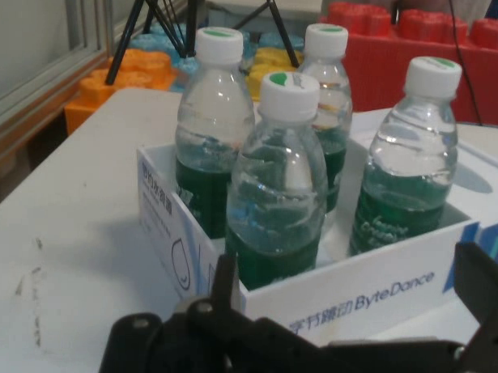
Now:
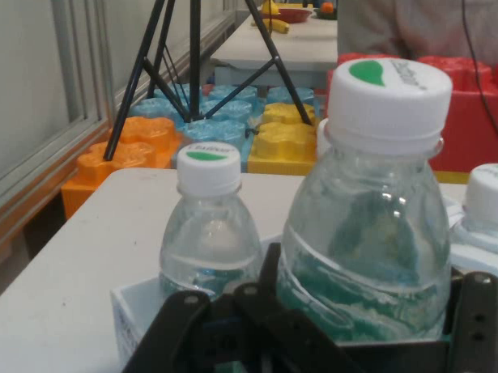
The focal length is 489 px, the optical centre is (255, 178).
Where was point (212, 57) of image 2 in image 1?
[207, 0]
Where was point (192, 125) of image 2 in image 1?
[187, 60]
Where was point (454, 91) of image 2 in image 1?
[432, 43]
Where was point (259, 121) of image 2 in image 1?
[251, 63]
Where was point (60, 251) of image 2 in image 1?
[75, 147]
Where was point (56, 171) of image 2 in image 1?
[60, 92]
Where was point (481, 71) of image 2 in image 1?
[458, 26]
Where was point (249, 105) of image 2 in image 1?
hidden
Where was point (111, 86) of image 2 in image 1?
[111, 19]
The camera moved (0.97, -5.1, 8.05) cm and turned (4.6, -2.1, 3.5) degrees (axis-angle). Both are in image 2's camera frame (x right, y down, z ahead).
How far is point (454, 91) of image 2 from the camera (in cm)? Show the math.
Match in image 1: (432, 43)
Lens distortion: small
With the camera's turn undone = (432, 43) rotated by (-4.6, 2.1, -3.5) degrees = (441, 72)
Parallax in y = 72 - 91 = -19 px
Pixels from centre = 72 - 178 = -106 px
Depth = (focal length · move down - pixels from centre · move ahead) / parallax = (489 · (-5.1) - (-106) · 8.05) / (-19) = (-2493.9 - (-853.3)) / (-19) = -1640.6 / (-19) = 86.3 cm
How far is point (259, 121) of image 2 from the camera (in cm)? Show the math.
Match in image 1: (251, 63)
Lens distortion: small
With the camera's turn undone = (251, 63) rotated by (-4.6, 2.1, -3.5) degrees = (263, 104)
Parallax in y = 104 - 121 = -17 px
Pixels from centre = 104 - 178 = -74 px
Depth = (focal length · move down - pixels from centre · move ahead) / parallax = (489 · (-5.1) - (-74) · 8.05) / (-17) = (-2493.9 - (-595.7)) / (-17) = -1898.2 / (-17) = 111.7 cm
